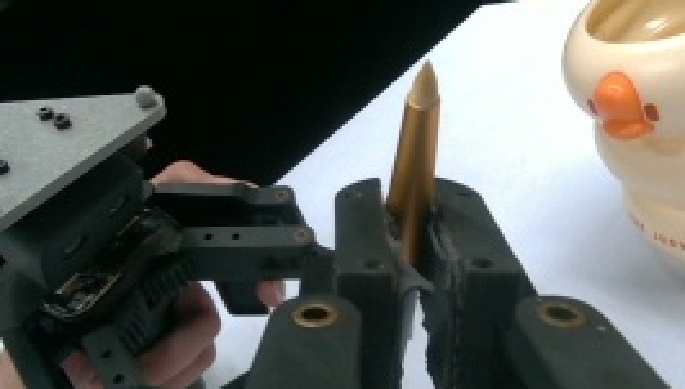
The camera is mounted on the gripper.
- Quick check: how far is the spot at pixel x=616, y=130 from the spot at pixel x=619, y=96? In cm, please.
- 1.1 cm
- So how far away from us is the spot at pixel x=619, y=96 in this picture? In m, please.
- 0.169 m
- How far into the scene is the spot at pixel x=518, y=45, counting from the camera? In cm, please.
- 47.6 cm
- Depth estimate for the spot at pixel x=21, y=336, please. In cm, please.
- 17.3 cm
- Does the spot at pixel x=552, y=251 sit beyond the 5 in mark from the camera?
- yes
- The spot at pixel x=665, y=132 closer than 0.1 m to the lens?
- no
